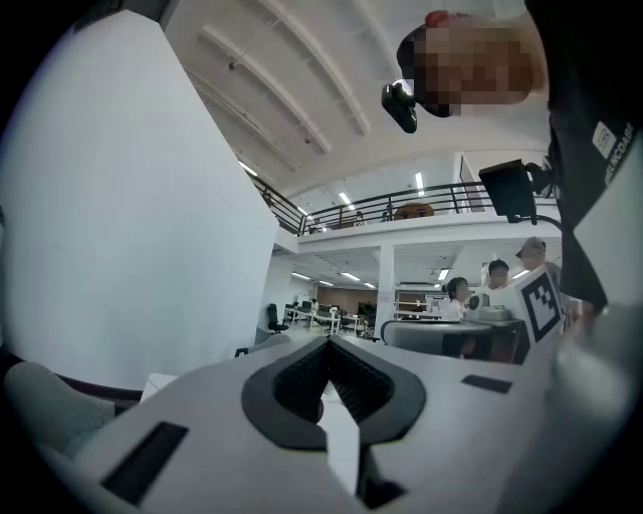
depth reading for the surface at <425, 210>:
2.79 metres
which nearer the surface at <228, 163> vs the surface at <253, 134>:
the surface at <228, 163>
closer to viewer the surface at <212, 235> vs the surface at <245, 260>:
the surface at <212, 235>
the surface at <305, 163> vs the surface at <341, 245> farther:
the surface at <305, 163>
